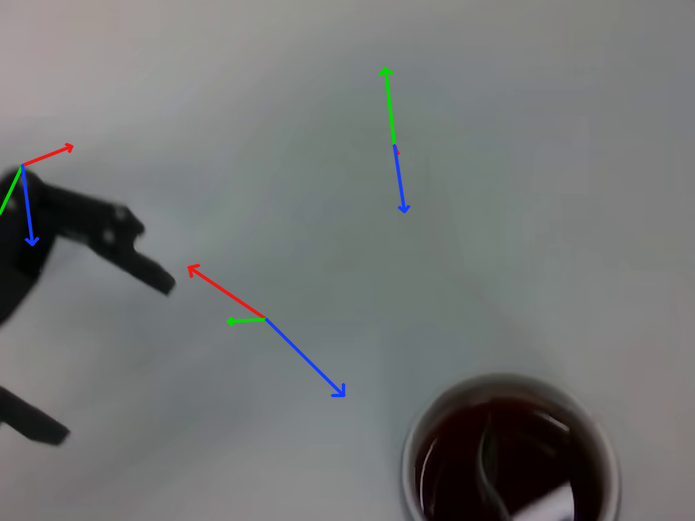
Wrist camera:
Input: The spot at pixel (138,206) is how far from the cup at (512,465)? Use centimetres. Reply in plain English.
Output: Estimated: 28 centimeters.
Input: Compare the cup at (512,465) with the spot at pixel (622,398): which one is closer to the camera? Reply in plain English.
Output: The cup at (512,465), I think.
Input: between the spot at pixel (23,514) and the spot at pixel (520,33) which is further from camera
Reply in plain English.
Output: The spot at pixel (520,33), it's more distant.
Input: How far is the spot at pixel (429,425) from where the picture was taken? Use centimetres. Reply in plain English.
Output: Its depth is about 30 centimeters.
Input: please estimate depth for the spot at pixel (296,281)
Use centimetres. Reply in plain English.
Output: About 42 centimeters from the camera.
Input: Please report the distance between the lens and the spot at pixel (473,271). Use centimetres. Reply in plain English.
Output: Estimated at 40 centimeters.
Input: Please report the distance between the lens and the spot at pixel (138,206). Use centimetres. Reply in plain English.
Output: The depth is 46 centimeters.
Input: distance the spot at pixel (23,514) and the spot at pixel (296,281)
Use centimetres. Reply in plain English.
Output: Close to 19 centimeters.
